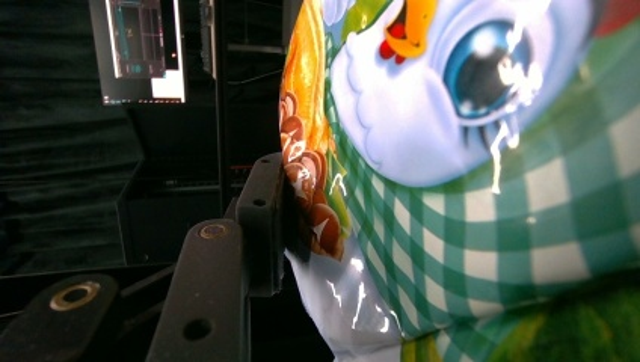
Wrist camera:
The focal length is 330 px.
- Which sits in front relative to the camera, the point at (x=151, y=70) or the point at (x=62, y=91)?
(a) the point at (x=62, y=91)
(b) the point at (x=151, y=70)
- b
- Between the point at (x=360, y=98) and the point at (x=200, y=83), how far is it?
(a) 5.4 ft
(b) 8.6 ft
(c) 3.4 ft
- a
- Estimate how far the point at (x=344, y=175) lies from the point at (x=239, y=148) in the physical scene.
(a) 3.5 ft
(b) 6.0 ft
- b
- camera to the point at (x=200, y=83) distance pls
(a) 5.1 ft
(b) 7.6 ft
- a
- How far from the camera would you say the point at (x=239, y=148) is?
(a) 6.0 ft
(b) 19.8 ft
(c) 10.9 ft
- a
